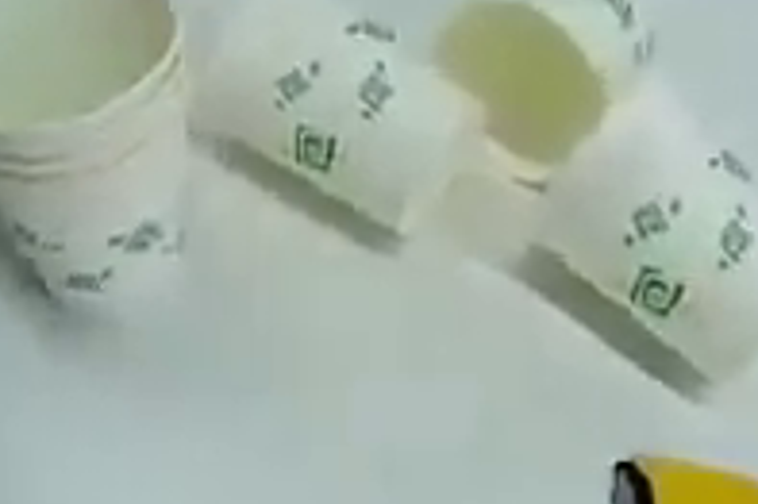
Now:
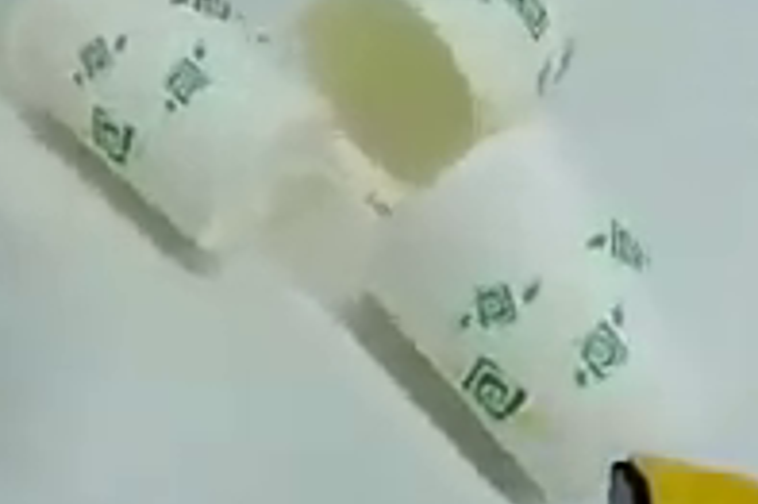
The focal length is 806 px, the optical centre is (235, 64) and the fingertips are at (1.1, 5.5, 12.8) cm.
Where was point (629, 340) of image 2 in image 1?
[752, 230]
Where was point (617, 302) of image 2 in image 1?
[739, 203]
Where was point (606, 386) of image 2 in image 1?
[743, 267]
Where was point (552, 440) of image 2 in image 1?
[706, 325]
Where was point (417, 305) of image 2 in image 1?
[583, 242]
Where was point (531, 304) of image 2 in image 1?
[677, 215]
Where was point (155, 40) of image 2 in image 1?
[343, 63]
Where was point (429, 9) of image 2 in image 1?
[554, 13]
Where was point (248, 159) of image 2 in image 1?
[433, 152]
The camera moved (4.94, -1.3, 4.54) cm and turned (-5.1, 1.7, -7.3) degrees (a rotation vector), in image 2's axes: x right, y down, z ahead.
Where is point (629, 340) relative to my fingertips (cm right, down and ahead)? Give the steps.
Same point in image 1: (752, 230)
Lens distortion: too large to triangulate
Depth by eye ≈ 15.9 cm
Right of the camera ≈ 8.9 cm
Down from the camera ≈ 6.2 cm
From the fingertips = (right, down, depth) − fingertips = (8.9, 6.2, 15.9) − (1.1, 5.5, 12.8) = (7.8, 0.7, 3.1) cm
Between the fingers? no
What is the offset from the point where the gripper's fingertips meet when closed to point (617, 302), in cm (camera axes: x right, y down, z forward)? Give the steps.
Same point in image 1: (739, 203)
Lens distortion: too large to triangulate
Depth by eye ≈ 16.3 cm
Right of the camera ≈ 8.7 cm
Down from the camera ≈ 5.4 cm
From the fingertips = (right, down, depth) − fingertips = (8.7, 5.4, 16.3) − (1.1, 5.5, 12.8) = (7.6, -0.1, 3.5) cm
Between the fingers? no
